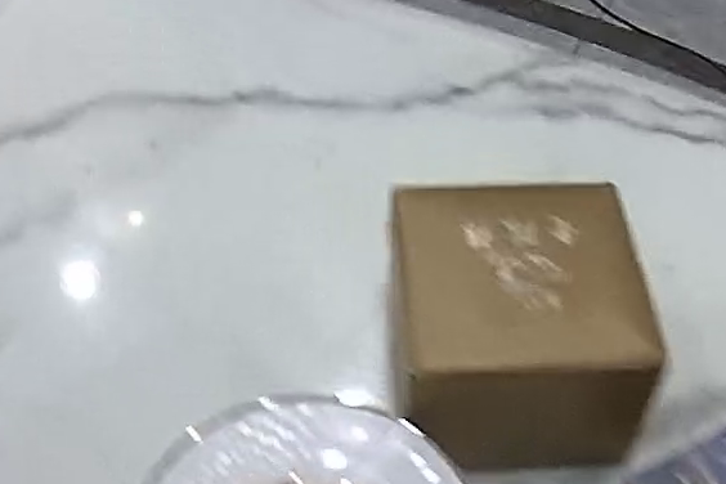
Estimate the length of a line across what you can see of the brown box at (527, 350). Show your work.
True span ~ 6.9 cm
Edges: (525, 184), (530, 469)
Span in the image = sqrt((530 - 525)**2 + (469 - 184)**2) = 285 px
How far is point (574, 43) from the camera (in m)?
1.018
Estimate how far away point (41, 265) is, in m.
0.273
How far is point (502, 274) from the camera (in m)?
0.215
